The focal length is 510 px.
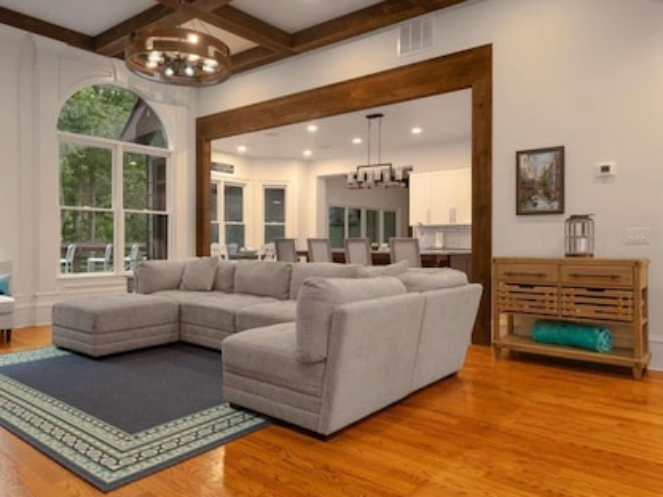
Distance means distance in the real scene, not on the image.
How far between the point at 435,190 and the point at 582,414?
7445 millimetres

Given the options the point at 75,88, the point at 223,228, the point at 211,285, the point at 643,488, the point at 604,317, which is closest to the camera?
the point at 643,488

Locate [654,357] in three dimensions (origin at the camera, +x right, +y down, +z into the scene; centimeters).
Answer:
(258, 88, 411)

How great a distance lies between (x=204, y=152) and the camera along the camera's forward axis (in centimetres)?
777

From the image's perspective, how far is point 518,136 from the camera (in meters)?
4.75

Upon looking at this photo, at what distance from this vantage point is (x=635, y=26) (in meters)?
4.21

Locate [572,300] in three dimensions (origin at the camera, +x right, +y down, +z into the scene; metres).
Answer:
(1.92, 0.42, 4.09)

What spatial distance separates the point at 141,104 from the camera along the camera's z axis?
295 inches

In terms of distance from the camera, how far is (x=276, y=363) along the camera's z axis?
272 centimetres

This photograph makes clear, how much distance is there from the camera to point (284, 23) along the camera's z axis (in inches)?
237

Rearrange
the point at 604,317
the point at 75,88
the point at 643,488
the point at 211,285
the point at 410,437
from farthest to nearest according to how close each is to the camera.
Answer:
the point at 75,88, the point at 211,285, the point at 604,317, the point at 410,437, the point at 643,488

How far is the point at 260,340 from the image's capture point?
289cm

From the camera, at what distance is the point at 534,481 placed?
2.16 meters

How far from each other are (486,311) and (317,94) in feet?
10.7

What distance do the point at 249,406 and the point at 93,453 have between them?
849 mm

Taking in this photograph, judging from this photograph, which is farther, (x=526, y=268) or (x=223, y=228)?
(x=223, y=228)

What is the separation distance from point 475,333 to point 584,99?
2280mm

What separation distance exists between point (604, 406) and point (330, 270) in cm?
236

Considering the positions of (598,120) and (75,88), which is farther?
(75,88)

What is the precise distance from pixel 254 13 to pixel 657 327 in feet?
16.5

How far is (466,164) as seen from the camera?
10.0 meters

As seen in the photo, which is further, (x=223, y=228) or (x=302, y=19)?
(x=223, y=228)

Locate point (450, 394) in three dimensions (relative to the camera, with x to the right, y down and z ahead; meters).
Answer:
(0.80, 0.99, 3.41)
